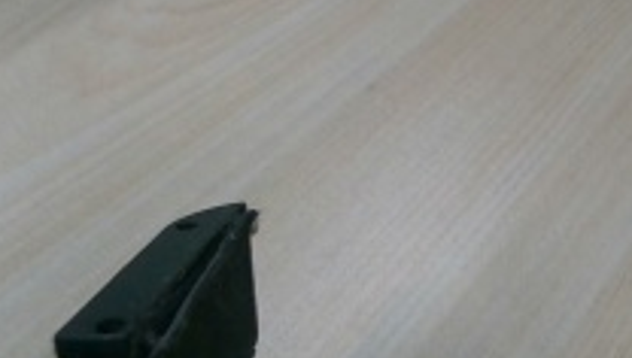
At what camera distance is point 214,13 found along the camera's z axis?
200 mm

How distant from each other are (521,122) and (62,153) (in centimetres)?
11.6

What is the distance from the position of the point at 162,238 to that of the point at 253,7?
0.420ft

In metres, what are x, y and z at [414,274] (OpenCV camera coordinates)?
(0.023, 0.022, 0.148)

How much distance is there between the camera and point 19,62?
0.19 m

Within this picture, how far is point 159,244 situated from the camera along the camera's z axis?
0.281 ft

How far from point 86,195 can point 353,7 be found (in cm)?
9.3

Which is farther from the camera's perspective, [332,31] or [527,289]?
[332,31]

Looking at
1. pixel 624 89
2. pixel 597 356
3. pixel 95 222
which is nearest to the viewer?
pixel 597 356

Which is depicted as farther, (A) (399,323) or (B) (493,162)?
(B) (493,162)

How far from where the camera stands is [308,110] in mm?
177

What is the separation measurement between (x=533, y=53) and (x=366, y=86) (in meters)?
0.05

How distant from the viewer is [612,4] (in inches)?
8.00

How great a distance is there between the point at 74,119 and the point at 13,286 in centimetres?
4.6

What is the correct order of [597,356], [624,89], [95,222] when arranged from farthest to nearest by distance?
[624,89]
[95,222]
[597,356]

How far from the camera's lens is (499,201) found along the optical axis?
6.25 inches

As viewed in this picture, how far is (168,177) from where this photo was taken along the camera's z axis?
6.50 inches

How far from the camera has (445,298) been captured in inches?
5.66

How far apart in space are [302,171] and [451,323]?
53mm

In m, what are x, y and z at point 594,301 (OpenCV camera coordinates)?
(0.063, 0.028, 0.142)

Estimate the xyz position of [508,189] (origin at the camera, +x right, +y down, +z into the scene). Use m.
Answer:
(0.049, 0.003, 0.161)

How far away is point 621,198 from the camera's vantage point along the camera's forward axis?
0.521 feet

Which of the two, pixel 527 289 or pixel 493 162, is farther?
pixel 493 162
